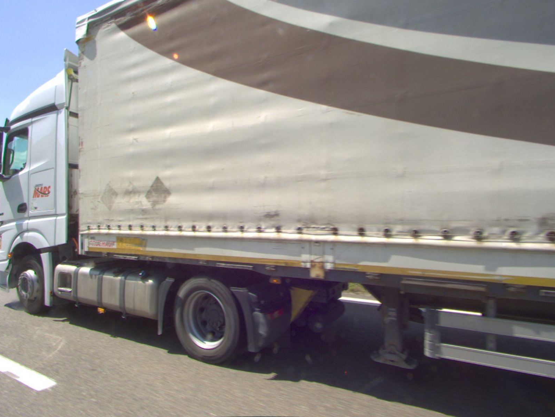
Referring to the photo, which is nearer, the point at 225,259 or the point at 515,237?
the point at 515,237

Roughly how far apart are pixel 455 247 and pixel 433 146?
0.71 metres

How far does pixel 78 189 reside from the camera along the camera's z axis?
4.58m

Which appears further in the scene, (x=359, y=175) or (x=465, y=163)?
(x=359, y=175)

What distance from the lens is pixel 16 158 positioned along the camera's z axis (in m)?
5.62

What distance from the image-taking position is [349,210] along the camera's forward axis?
2.80 metres

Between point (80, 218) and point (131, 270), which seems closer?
point (131, 270)

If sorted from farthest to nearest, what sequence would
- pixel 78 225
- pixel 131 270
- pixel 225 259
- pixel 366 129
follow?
pixel 78 225 > pixel 131 270 > pixel 225 259 > pixel 366 129

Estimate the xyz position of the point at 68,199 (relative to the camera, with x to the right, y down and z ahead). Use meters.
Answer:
(-3.00, -0.12, 4.72)

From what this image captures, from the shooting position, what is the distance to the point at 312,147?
2964mm

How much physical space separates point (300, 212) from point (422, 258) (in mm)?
1033

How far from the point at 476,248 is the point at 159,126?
326 cm

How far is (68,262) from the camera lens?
15.7ft

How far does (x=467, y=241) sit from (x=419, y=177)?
0.53m

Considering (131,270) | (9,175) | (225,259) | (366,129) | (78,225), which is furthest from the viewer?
(9,175)

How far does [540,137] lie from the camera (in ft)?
7.46

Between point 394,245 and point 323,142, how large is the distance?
3.24 ft

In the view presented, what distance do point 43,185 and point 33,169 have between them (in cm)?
44

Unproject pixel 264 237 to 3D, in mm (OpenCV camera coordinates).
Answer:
(-116, 257, 3129)

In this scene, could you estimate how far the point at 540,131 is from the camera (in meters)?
2.27

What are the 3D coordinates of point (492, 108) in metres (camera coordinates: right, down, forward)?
(1.44, -0.64, 2.39)

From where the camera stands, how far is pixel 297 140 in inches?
119

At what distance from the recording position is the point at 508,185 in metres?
2.35
